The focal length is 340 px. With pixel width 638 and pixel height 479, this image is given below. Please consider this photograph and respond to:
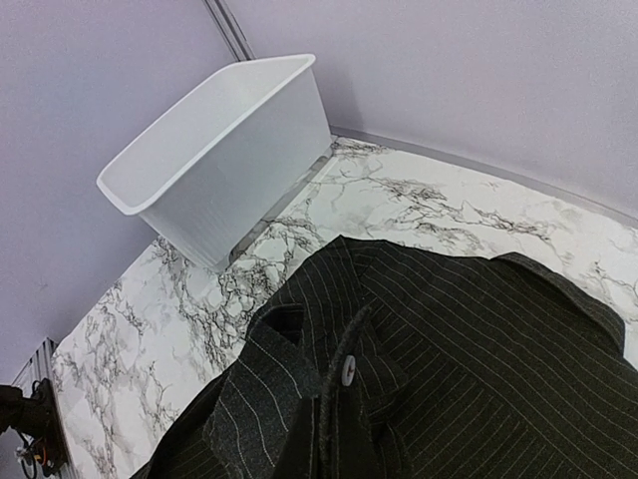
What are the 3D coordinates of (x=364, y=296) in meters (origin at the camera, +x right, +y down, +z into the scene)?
(0.057, 0.064, 0.359)

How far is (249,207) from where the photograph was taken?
0.470m

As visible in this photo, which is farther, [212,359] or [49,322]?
[49,322]

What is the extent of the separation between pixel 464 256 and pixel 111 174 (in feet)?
1.829

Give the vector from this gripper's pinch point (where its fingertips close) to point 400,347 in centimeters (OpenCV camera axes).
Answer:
(8.5, 5.5, 21.7)

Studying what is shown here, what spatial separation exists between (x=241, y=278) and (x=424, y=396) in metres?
0.287

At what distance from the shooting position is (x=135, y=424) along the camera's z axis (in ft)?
1.202

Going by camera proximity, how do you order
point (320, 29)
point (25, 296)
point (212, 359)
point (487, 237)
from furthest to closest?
point (25, 296) → point (320, 29) → point (212, 359) → point (487, 237)

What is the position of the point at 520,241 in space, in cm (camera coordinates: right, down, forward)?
(23.4, 0.6, 33.5)

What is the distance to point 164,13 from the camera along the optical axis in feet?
1.732

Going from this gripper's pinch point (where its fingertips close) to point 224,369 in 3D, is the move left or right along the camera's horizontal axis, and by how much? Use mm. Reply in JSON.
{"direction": "left", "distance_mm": 103}

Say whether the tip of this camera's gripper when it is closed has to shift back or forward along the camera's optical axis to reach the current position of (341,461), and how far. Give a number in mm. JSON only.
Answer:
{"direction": "back", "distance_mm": 34}

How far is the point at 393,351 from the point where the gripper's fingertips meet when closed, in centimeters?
23.8

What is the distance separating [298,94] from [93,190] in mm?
431

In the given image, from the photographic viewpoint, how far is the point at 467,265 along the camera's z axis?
12.73 inches

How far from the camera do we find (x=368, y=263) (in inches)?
15.39

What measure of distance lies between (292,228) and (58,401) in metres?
0.520

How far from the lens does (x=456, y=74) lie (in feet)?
1.208

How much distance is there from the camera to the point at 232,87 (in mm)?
627

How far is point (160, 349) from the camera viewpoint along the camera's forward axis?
43.5 centimetres

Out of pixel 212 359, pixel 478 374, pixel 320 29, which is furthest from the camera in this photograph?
pixel 320 29

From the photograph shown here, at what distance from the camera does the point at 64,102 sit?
0.469 m

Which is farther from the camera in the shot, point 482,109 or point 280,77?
point 280,77

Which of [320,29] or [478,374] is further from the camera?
[320,29]

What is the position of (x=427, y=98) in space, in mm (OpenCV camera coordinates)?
(163, -193, 435)

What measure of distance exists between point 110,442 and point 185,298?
245 millimetres

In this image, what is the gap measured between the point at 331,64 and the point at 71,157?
0.494m
